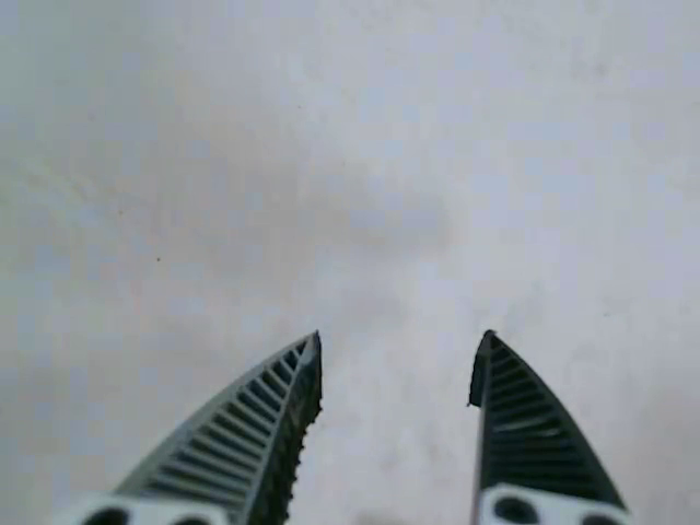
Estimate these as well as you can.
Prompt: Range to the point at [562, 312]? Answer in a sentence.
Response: The distance between the lens and the point at [562, 312] is 6.6 inches.

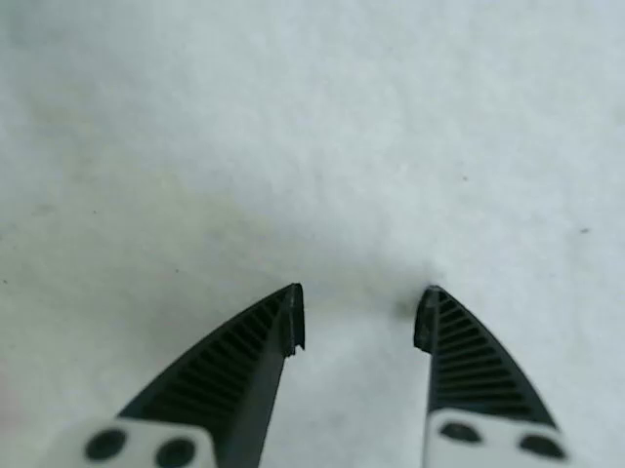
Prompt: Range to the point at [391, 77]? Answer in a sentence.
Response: The distance between the lens and the point at [391, 77] is 4.0 inches.

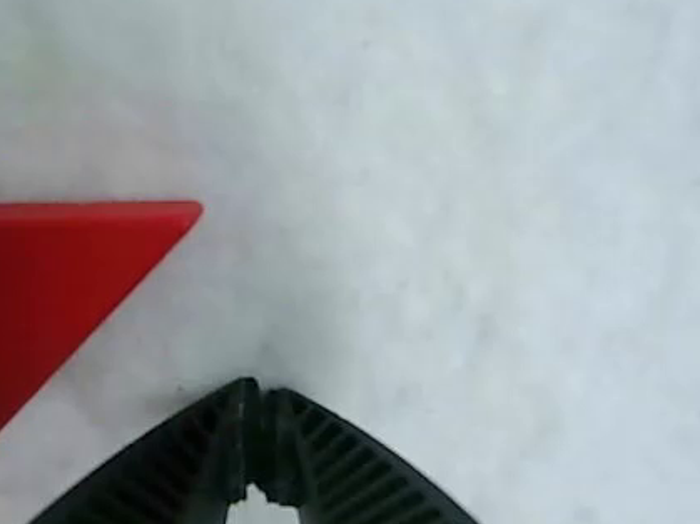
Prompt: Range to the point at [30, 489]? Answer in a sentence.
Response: The distance between the lens and the point at [30, 489] is 4.7 inches.

